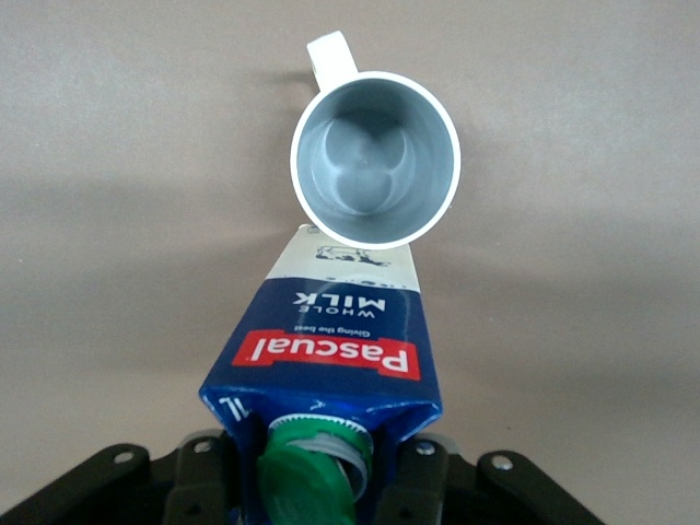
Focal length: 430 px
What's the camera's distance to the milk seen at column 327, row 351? 13.0 cm from the camera.
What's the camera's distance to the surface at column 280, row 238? 30.3 cm from the camera.
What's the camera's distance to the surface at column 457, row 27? 27.4 cm from the camera.
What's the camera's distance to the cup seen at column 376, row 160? 29.3 cm from the camera.
